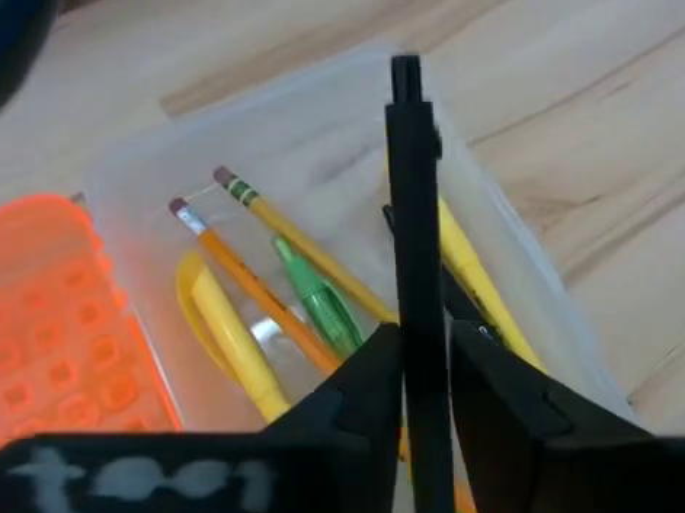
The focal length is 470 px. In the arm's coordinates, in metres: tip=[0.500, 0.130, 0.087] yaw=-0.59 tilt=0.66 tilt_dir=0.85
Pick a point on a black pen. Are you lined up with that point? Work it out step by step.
Black pen: at (410, 273)
Going straight down, the gripper lands at: (430, 345)
Offset right in the image ≈ -0.007 m
Offset up in the image ≈ 0.011 m
Image right, in the arm's axes = (cos(yaw), sin(yaw)) = (cos(-0.59), sin(-0.59)) = (0.831, -0.556)
Image up, in the arm's axes = (-sin(yaw), cos(yaw)) = (0.556, 0.831)
Move = offset right × image right + offset up × image up = -0.007 × (0.831, -0.556) + 0.011 × (0.556, 0.831) = (0.000, 0.013) m
Target = tip + move = (0.500, 0.130) + (0.000, 0.013) = (0.500, 0.143) m
Distance to move = √(0.000² + 0.013²) = 0.013 m
Lined up (within 0.02 m)? 0.013 < 0.02, so yes
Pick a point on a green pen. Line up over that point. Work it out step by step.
Green pen: at (317, 300)
Going straight down, the gripper lands at: (430, 345)
Offset right in the image ≈ -0.029 m
Offset up in the image ≈ 0.026 m
Image right, in the arm's axes = (cos(yaw), sin(yaw)) = (cos(-0.59), sin(-0.59)) = (0.831, -0.556)
Image up, in the arm's axes = (-sin(yaw), cos(yaw)) = (0.556, 0.831)
Move = offset right × image right + offset up × image up = -0.029 × (0.831, -0.556) + 0.026 × (0.556, 0.831) = (-0.010, 0.038) m
Target = tip + move = (0.500, 0.130) + (-0.010, 0.038) = (0.490, 0.168) m
Distance to move = √((-0.010)² + 0.038²) = 0.039 m
Already lined up (within 0.02 m)? 0.039 ≥ 0.02, so no
